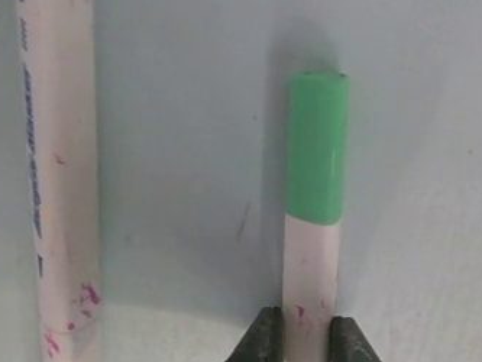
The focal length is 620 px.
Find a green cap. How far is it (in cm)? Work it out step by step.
Pixel: (317, 87)
Opposite edges: (312, 222), (321, 72)
Size in the image = √((321 − 312)² + (222 − 72)²) = 150 px
Real size ≈ 3.2 cm
Distance = focal length × real size / size in the image = 620 × 3.2 / 150 = 13.2 cm
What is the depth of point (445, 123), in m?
0.140
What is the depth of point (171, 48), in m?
0.121
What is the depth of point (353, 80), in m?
0.132
